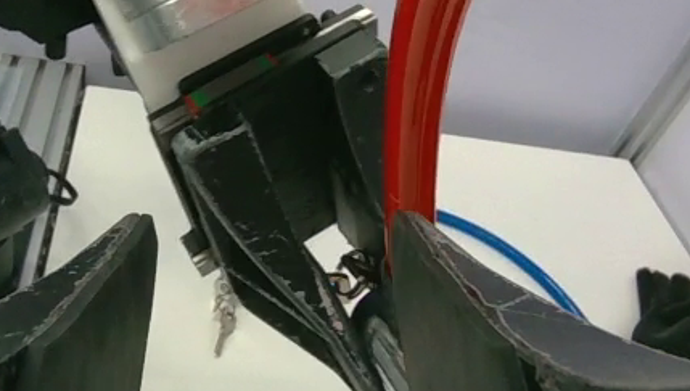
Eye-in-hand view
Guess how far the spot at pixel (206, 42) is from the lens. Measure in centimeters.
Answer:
It's about 19.9 cm away.
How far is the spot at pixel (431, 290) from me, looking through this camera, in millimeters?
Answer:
It's about 115 mm away.
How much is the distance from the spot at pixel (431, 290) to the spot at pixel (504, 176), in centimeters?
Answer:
It's about 75.7 cm.
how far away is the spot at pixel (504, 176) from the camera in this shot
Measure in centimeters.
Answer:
I'd estimate 85.1 cm.
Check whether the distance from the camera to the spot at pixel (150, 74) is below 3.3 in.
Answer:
no
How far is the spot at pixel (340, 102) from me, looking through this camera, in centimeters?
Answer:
Close to 20.9 cm.
